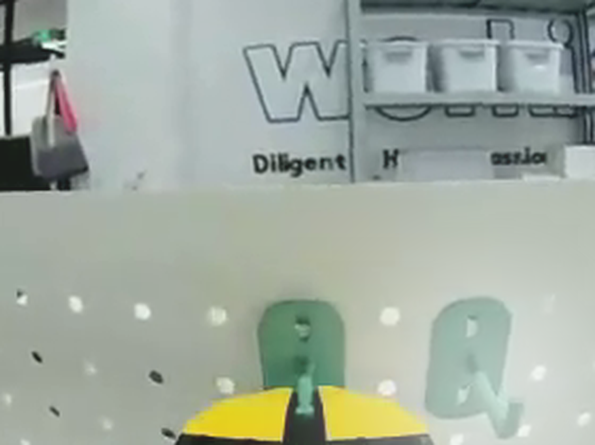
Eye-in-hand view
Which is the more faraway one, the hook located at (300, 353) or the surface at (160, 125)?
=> The surface at (160, 125).
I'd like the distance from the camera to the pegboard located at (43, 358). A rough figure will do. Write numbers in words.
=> Fifteen centimetres.
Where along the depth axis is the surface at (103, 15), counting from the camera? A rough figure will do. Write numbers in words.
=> Two hundred eighteen centimetres.
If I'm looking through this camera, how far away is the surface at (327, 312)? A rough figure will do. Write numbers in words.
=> Thirteen centimetres.
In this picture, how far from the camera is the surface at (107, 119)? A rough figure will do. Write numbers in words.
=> Two hundred twenty-nine centimetres.
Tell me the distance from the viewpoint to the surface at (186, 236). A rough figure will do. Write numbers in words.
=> Thirteen centimetres.
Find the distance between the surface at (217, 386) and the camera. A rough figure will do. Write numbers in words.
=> Fourteen centimetres.
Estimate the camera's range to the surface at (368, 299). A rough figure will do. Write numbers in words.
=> Thirteen centimetres.
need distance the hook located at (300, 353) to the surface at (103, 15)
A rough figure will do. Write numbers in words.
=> Two hundred sixty-two centimetres.
